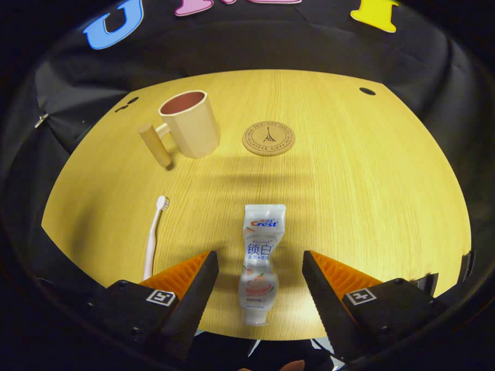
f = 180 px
1. Width of the coaster @ column 268, row 137 greater than 0.05 m? (Y/N)
Y.
2. Given the coaster @ column 268, row 137 and the white toothpaste tube @ column 263, row 221, return the one farther from the camera.
The coaster.
